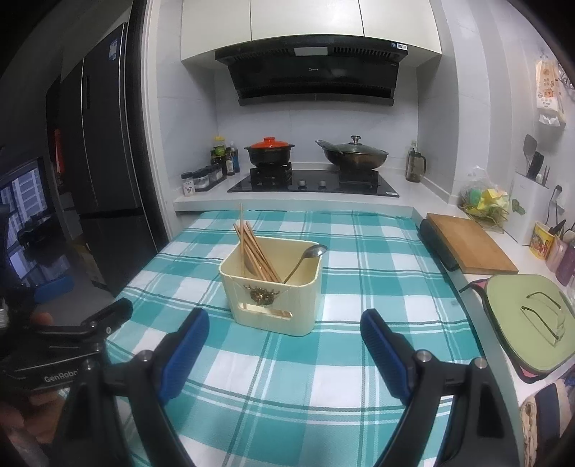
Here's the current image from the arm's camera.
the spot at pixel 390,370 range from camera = 7.8 cm
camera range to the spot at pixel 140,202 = 88.0 cm
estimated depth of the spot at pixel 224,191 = 97.3 cm
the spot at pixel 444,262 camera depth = 46.7 cm
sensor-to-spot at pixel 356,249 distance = 60.2 cm
